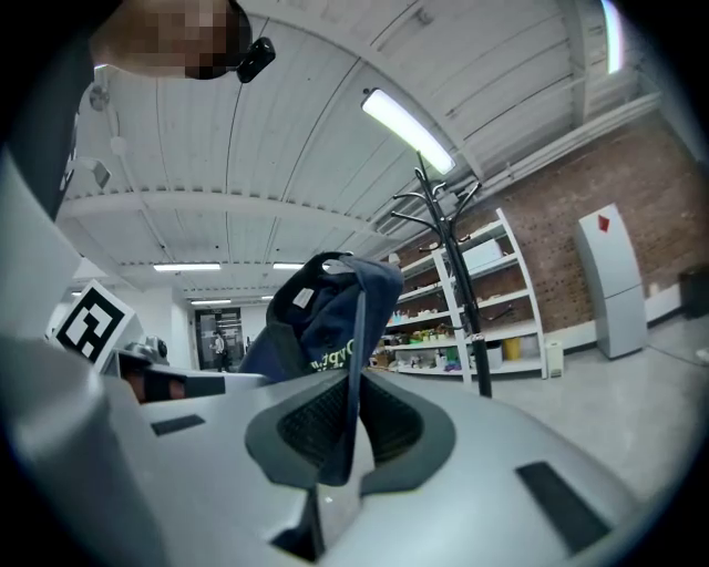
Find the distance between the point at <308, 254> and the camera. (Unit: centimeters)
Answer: 367 cm
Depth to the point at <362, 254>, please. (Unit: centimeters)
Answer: 434 cm
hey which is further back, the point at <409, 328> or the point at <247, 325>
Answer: the point at <247, 325>
